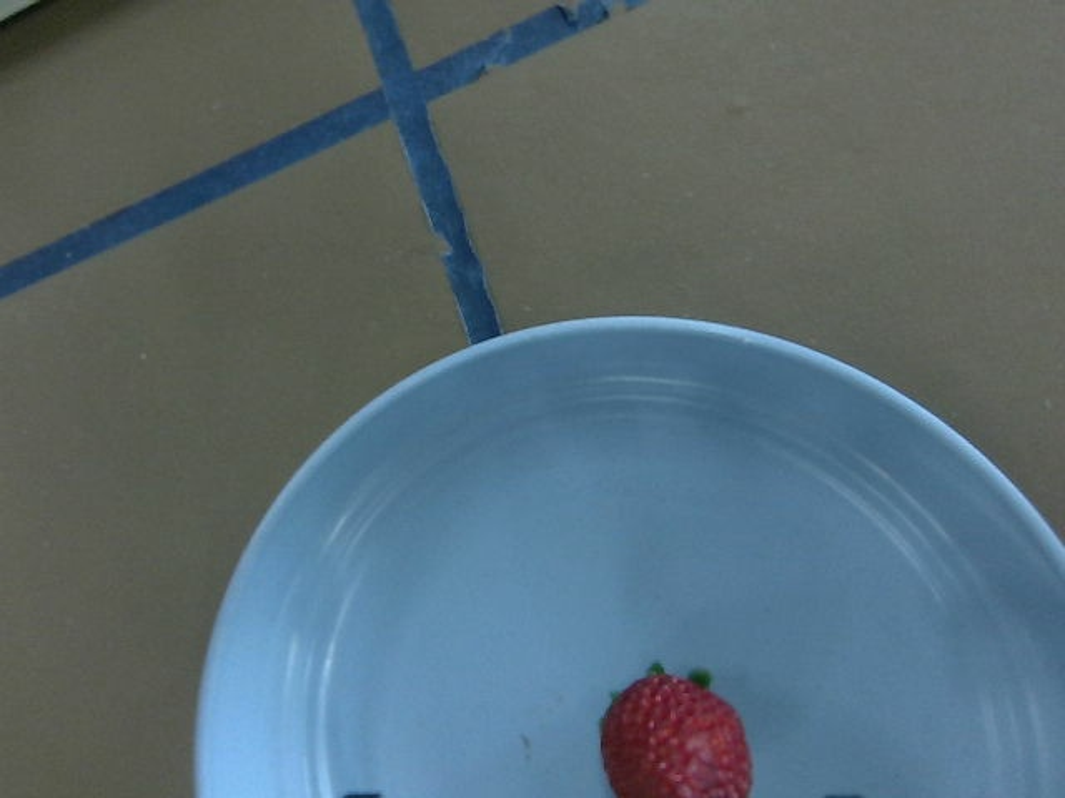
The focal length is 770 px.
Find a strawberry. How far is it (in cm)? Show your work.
Location: (673, 742)
Endpoints: (599, 729), (744, 729)
Span in pixels = 744 - 599 = 145 px
Actual span ≈ 3.3 cm
Depth = focal length * actual span / span in pixels = 770 * 3.3 / 145 = 17.5 cm
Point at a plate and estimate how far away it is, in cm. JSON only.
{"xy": [500, 549], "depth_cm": 19.4}
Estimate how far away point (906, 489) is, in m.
0.169
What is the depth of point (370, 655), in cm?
19.6
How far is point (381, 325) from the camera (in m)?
0.210
